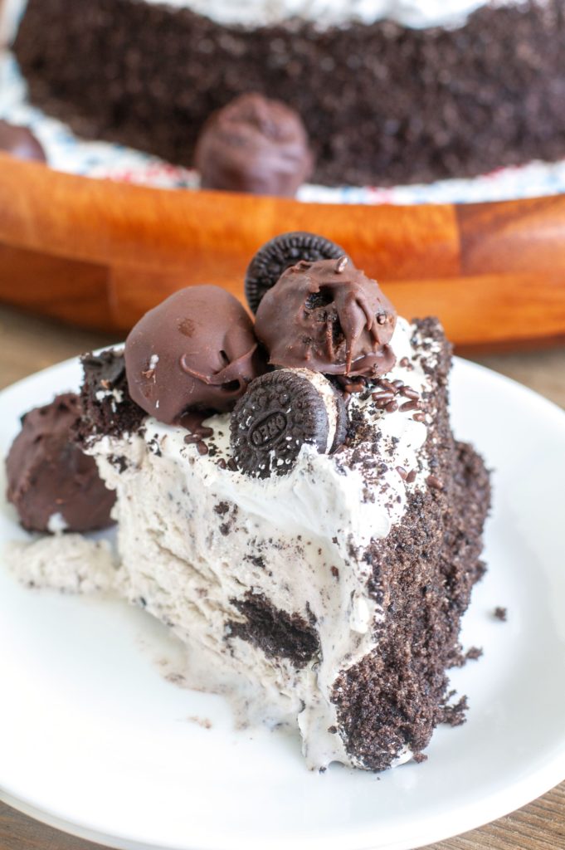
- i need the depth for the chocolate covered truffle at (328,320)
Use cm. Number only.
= 35.2
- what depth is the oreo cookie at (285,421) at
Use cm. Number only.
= 33.9
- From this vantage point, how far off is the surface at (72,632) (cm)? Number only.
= 39.2
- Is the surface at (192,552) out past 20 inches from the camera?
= no
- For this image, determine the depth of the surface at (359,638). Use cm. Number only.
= 34.4
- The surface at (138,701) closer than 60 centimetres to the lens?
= yes
